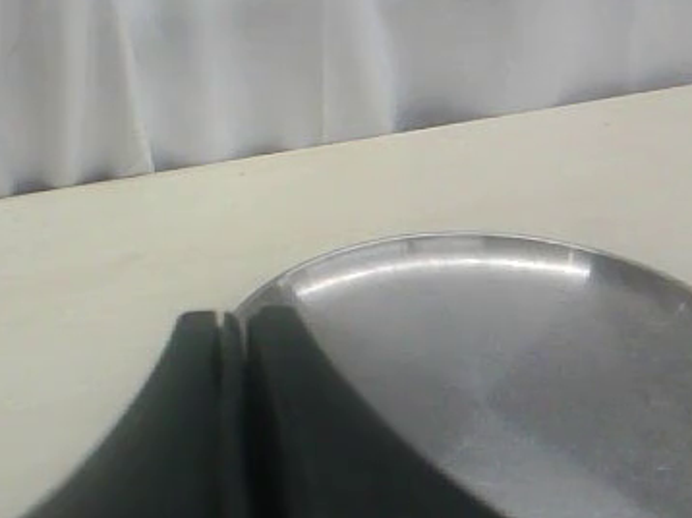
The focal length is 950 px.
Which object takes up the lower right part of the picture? It is a round, silvery metal plate or tray.
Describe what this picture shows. Dark gripper fingers reach toward a round, shiny metal plate on a pale tabletop, with a whitish curtain-like cloth behind.
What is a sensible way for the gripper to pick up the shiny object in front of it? Pinch it firmly by its thin rim and keep it level while lifting.
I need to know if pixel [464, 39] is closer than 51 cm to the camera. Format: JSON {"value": false}
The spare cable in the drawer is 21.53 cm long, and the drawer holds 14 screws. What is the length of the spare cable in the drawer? The spare cable is 21.53 cm long.
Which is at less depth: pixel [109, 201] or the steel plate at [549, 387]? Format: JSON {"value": "steel plate at [549, 387]"}
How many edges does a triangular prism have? Nine edges
